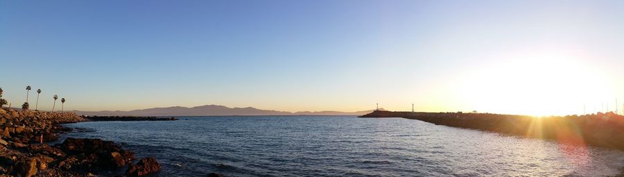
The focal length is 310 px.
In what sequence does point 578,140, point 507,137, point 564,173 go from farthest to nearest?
point 507,137
point 578,140
point 564,173

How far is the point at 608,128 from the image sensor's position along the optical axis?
4534 centimetres

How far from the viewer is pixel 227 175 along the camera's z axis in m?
23.3

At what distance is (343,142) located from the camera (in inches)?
1801

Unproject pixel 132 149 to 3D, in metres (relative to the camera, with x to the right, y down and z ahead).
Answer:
(-21.36, 7.27, 37.53)

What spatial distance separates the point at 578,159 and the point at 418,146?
1610 centimetres

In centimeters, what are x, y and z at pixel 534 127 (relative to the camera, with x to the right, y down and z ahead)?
(4644, 812, 6581)

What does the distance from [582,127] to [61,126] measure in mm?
101812

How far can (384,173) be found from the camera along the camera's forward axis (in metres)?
24.0

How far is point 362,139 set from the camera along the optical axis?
50.1m

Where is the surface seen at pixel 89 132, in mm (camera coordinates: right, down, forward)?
(-46841, 9207, 66375)

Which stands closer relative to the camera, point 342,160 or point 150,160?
point 150,160

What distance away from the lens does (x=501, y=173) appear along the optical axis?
2455 centimetres

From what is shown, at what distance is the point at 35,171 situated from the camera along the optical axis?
63.4ft

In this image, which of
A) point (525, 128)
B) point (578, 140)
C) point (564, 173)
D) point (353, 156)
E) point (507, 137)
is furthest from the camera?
point (525, 128)

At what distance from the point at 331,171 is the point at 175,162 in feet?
47.6

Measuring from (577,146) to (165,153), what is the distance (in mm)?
51086

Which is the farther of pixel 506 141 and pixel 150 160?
pixel 506 141

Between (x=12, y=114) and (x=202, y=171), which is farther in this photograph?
(x=12, y=114)

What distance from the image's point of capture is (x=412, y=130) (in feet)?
233

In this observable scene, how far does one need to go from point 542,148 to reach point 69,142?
53.8m

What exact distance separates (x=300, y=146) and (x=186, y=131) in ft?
132

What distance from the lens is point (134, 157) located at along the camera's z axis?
2930 centimetres
